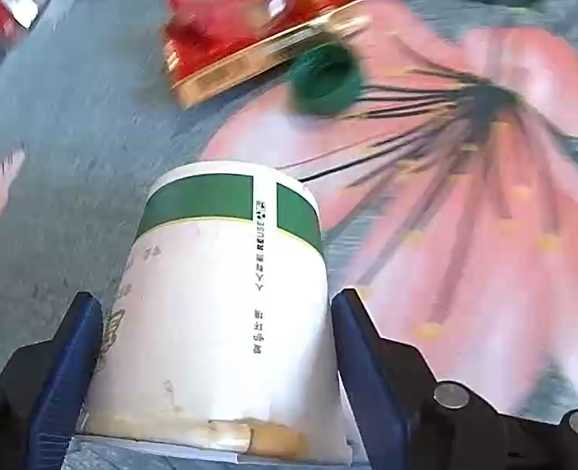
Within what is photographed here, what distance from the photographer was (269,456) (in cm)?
8.7

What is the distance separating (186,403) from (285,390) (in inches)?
0.77

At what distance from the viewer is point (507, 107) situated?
15.9 cm

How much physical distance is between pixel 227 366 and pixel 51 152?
240mm

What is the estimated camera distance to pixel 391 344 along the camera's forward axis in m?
0.096

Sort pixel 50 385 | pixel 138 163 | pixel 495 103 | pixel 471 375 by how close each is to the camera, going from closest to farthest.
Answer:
1. pixel 50 385
2. pixel 471 375
3. pixel 495 103
4. pixel 138 163

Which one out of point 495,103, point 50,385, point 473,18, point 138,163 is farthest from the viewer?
point 138,163

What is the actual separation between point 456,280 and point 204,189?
82mm

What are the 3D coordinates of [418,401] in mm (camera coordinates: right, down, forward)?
(24, 30, 81)

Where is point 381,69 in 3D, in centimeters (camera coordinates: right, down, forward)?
(4.0, -6.7, 19.2)

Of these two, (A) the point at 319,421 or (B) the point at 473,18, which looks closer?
(A) the point at 319,421

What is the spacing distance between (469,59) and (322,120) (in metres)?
0.066

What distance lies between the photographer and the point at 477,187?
0.502ft

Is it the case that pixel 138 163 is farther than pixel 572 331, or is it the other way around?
pixel 138 163

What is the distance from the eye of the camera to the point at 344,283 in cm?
16.0

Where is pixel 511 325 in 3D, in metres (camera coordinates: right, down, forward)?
(0.066, 0.028, 0.132)

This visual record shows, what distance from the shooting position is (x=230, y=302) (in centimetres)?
9.9

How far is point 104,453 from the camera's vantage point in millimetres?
164

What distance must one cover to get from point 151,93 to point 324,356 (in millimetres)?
199

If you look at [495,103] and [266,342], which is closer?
[266,342]

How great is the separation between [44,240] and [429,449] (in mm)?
228

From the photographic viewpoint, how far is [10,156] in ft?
0.976

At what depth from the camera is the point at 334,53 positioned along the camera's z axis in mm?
197
